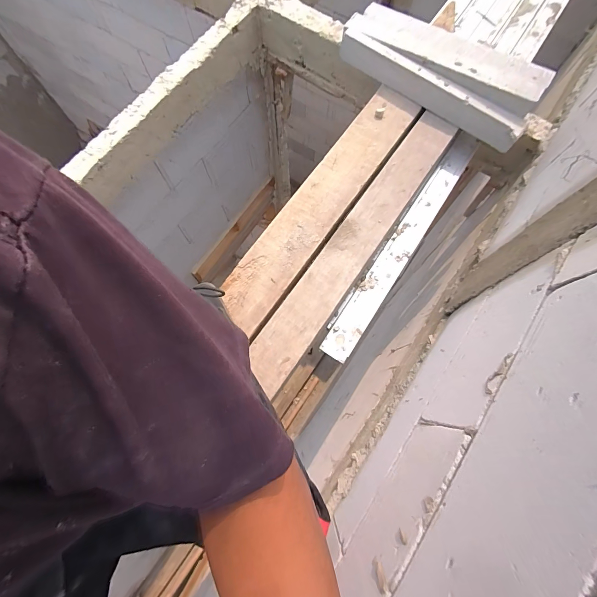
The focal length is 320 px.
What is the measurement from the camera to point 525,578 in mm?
240

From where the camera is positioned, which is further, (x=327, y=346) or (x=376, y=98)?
(x=376, y=98)

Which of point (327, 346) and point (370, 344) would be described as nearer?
point (327, 346)

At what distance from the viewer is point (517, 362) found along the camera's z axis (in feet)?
1.412

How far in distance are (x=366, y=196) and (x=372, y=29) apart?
1.961 ft

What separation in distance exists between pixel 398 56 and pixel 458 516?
1.160 m

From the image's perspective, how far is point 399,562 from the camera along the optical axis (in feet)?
1.283

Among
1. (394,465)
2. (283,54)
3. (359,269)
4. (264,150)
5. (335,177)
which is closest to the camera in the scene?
(394,465)

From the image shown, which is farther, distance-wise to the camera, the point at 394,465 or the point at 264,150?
the point at 264,150

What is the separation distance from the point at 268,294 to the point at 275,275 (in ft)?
0.172

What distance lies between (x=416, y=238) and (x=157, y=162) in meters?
1.057

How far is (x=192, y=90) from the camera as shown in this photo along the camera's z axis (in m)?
1.286

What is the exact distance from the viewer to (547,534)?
24.7 centimetres

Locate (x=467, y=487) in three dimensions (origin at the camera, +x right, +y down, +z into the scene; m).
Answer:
(0.196, 0.219, 0.369)

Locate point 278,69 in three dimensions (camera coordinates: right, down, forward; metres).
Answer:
(-0.095, -1.084, 1.510)

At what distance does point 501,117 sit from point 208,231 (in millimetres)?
1493

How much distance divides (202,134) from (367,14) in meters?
0.811

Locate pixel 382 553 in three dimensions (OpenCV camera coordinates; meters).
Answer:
(0.133, 0.406, 0.509)

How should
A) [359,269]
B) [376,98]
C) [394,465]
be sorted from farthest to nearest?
[376,98] → [359,269] → [394,465]

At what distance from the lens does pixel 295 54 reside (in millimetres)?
1423

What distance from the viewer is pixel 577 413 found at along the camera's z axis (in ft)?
0.965

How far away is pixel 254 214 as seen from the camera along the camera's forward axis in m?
2.402

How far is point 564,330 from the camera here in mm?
388
